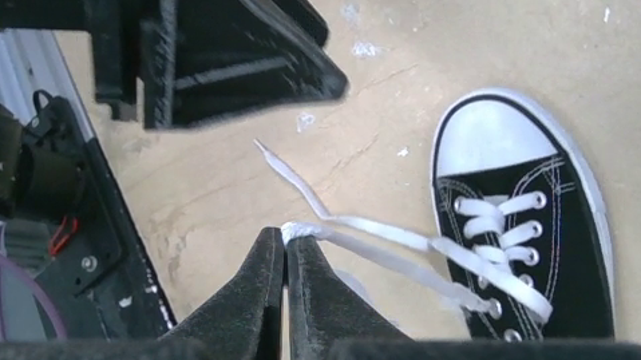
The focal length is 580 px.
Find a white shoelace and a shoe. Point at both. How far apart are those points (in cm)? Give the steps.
White shoelace: at (483, 261), depth ≈ 32.1 cm
Shoe: at (515, 192), depth ≈ 32.3 cm
Offset in the image plane ≈ 4.3 cm
Depth offset = 32.3 − 32.1 = 0.2 cm
Straight-line distance = √(offset in the image plane² + depth offset²) = √(4.3² + 0.2²) = 4.3 cm
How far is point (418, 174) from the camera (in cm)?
39.4
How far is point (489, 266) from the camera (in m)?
0.318
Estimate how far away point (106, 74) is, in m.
0.198
